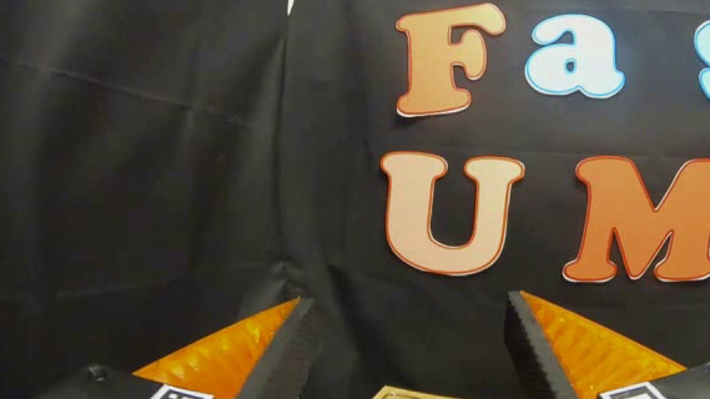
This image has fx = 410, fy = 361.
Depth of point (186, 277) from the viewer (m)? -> 0.762 m
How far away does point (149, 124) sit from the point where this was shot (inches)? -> 25.5 in
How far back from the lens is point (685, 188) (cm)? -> 62.9 cm
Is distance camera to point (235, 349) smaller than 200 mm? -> Yes
